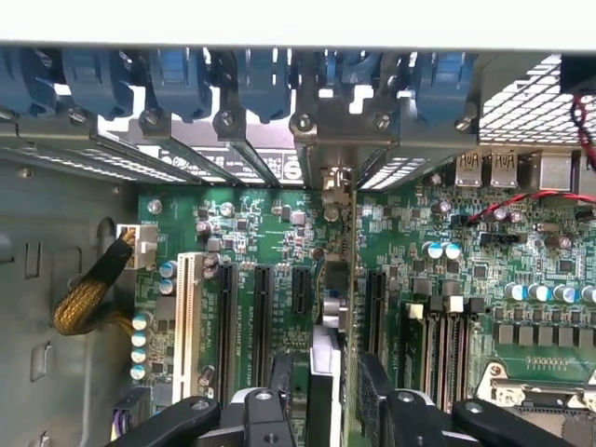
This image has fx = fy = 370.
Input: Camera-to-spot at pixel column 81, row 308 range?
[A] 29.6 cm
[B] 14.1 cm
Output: [B] 14.1 cm
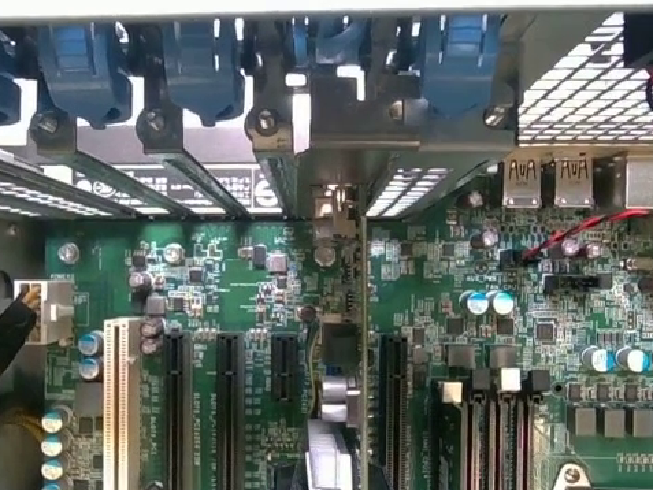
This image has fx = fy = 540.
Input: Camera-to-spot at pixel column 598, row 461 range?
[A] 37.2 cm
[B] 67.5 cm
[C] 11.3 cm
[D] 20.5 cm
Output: [D] 20.5 cm
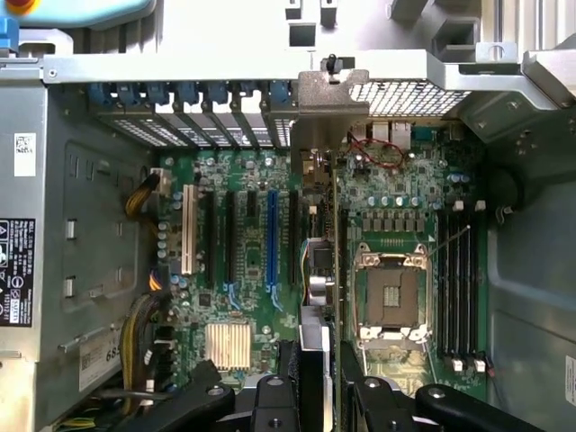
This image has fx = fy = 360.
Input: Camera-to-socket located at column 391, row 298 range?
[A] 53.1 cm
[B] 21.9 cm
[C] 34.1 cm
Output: [C] 34.1 cm
